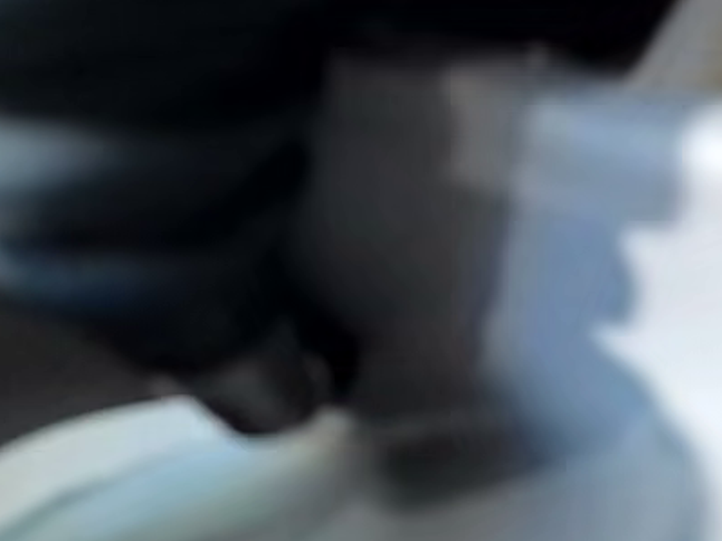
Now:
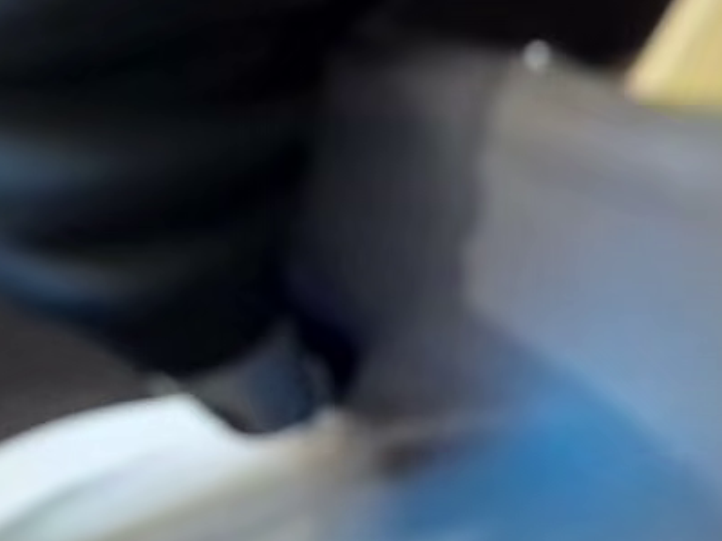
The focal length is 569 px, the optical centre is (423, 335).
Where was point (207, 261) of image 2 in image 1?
on the gripper
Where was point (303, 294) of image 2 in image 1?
on the gripper
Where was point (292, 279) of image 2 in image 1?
on the gripper
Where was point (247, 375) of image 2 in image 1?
on the gripper
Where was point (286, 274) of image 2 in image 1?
on the gripper
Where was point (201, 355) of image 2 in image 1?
on the gripper
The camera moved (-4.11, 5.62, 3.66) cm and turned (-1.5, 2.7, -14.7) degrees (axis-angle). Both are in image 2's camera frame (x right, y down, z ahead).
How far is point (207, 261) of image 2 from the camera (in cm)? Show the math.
Same point in image 1: it moves with the camera, so can't triangulate
Depth: about 7.4 cm
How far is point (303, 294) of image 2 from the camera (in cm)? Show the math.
Same point in image 1: it moves with the camera, so can't triangulate
Depth: about 9.9 cm
